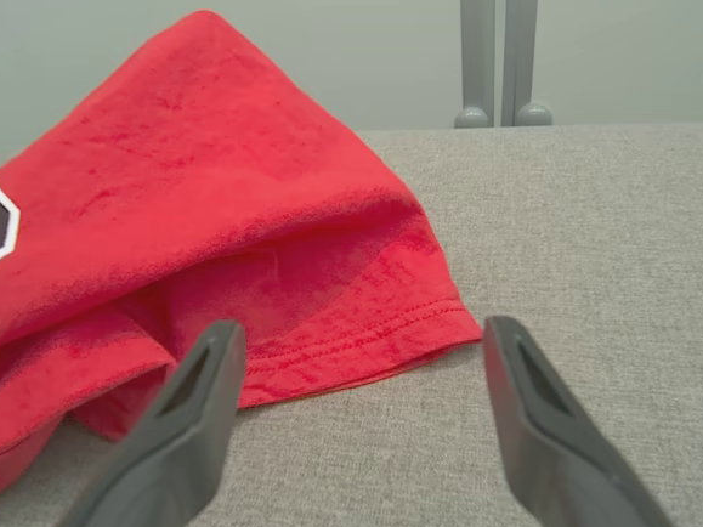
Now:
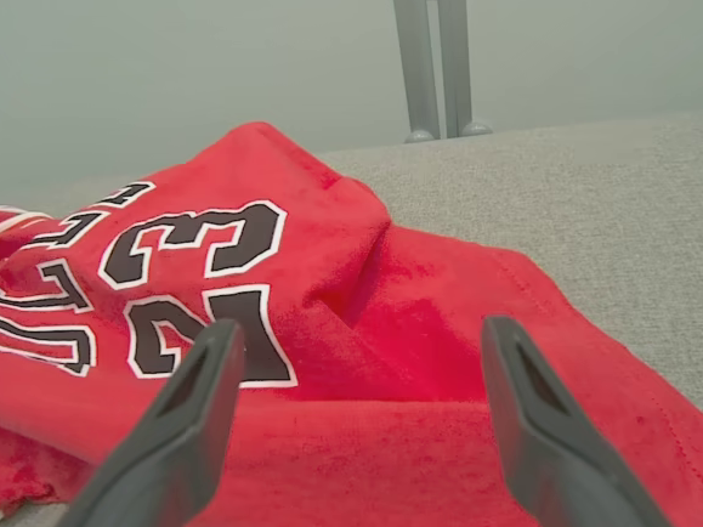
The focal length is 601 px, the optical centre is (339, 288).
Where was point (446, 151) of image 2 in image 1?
[510, 143]
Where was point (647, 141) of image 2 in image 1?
out of view
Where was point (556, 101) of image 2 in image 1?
[626, 87]
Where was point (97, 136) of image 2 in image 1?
hidden
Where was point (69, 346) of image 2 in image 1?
hidden
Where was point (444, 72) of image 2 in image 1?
[507, 45]
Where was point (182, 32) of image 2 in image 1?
out of view
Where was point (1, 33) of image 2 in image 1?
out of view
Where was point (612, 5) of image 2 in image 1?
out of view
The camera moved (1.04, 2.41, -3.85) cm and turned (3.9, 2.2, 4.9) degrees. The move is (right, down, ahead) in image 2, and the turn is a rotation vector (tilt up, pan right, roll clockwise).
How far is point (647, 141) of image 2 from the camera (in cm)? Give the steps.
Match in image 1: out of view, so can't triangulate
Depth ≈ 37.8 cm
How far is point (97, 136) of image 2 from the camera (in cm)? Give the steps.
Match in image 1: hidden, so can't triangulate
Depth ≈ 81.3 cm
